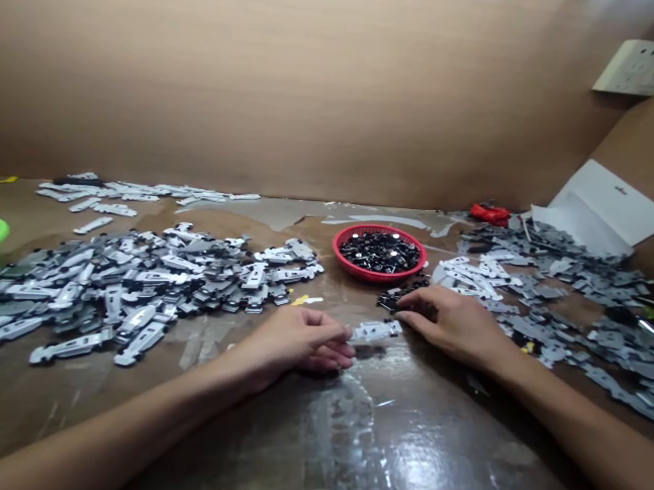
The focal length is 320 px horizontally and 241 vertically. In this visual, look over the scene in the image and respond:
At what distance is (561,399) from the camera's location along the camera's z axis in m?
0.29

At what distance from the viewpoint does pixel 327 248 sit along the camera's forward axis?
533mm

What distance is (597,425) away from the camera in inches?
10.96

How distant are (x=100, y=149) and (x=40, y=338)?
0.49 metres

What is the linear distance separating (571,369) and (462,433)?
7.17 inches

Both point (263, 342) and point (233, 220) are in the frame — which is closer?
point (263, 342)

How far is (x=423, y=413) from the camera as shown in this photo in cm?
32.4

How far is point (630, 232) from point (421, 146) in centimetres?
39.2

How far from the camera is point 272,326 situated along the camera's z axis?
0.31 m

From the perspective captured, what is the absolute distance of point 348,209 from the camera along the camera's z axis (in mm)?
663

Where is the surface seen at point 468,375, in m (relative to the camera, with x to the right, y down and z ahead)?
(0.154, 0.186, 0.360)

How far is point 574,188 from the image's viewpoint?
618 millimetres

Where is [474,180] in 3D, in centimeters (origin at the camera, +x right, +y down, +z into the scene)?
(30.0, -17.6, 62.2)

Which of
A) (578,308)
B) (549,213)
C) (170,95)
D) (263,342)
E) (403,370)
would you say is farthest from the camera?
(549,213)

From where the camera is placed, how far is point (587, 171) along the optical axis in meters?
0.59

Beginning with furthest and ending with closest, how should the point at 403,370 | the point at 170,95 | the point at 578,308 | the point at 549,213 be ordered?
the point at 549,213, the point at 170,95, the point at 578,308, the point at 403,370

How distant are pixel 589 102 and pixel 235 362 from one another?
722mm

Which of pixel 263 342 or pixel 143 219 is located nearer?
pixel 263 342

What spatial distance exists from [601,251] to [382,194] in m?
0.41

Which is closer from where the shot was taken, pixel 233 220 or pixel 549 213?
pixel 233 220

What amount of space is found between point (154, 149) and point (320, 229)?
15.19 inches

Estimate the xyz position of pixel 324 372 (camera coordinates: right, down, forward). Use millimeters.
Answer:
(-3, 171, 344)

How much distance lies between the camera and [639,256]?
504 millimetres
